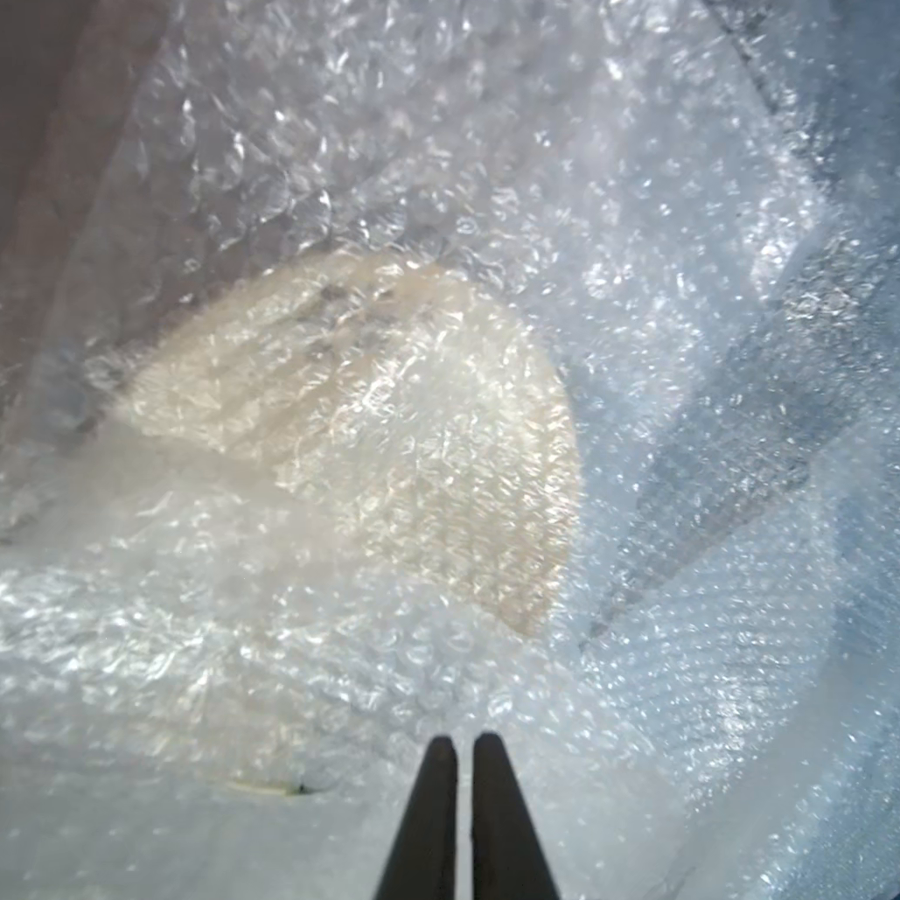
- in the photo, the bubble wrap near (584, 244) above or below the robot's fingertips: above
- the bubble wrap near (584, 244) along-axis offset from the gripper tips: 0.125 metres
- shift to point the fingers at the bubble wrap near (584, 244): 0.036 metres right, 0.055 metres up
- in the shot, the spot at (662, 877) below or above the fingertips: below
